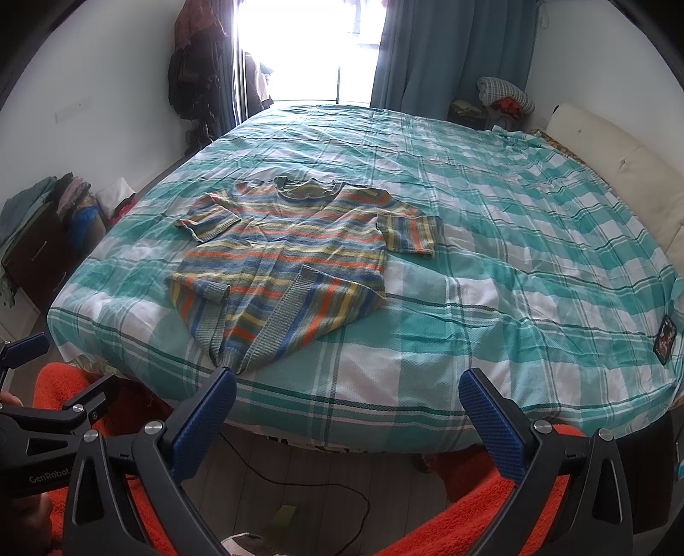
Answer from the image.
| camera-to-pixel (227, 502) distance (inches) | 21 |
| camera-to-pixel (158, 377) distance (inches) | 12 |
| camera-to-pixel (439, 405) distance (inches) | 12 |
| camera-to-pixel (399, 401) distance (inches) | 12 |
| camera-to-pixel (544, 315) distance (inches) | 16 |
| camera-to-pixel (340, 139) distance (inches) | 36 |
